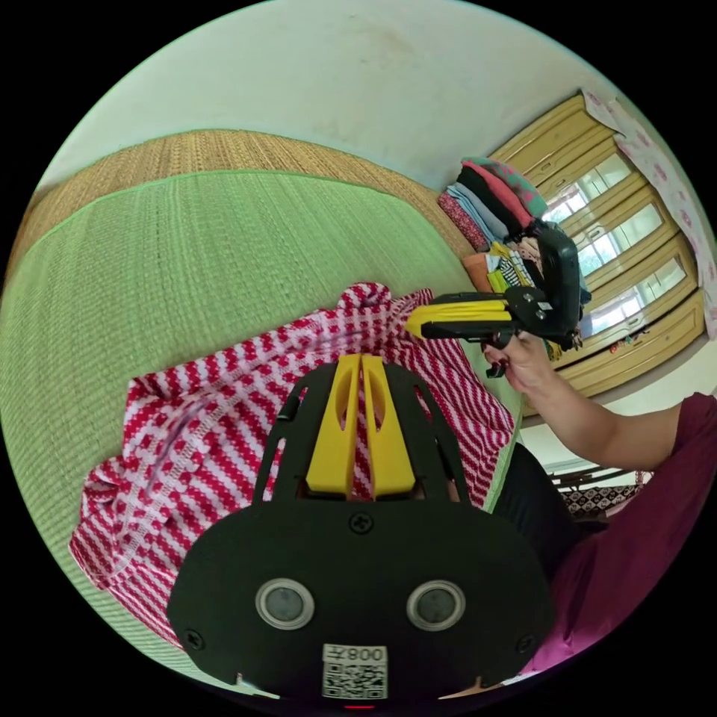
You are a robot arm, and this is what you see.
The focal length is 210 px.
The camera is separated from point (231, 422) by 0.174 m.
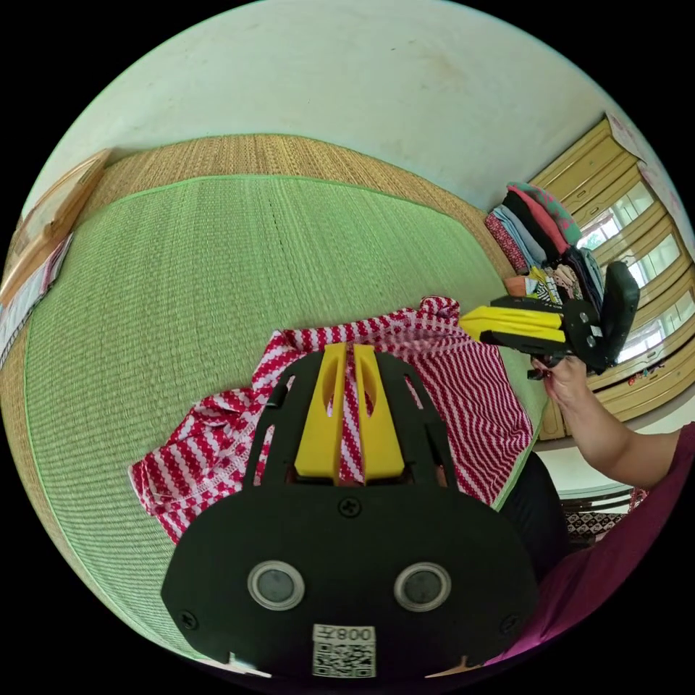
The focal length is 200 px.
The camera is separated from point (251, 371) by 0.238 m.
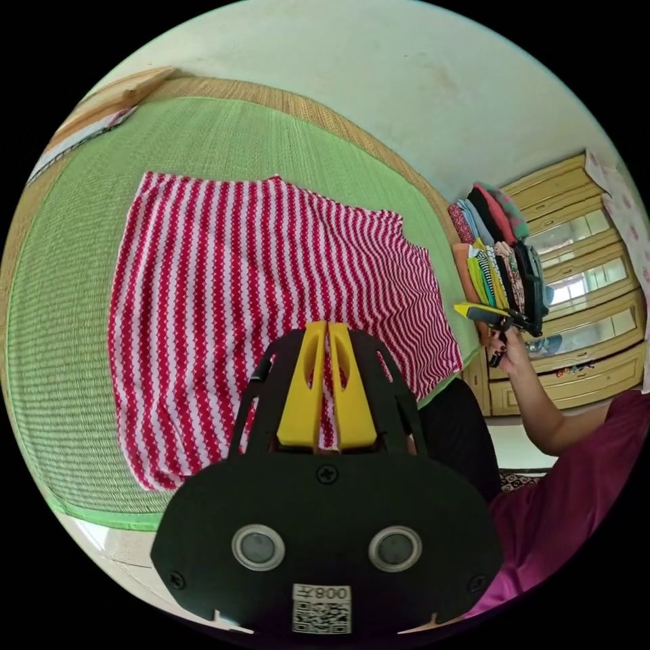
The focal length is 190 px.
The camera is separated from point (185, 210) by 0.186 m.
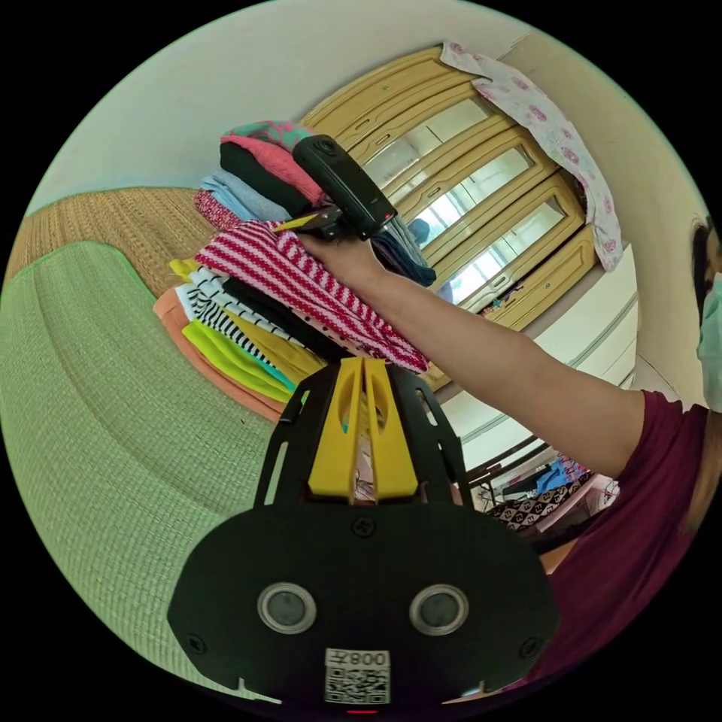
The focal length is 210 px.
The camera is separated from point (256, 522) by 0.046 m.
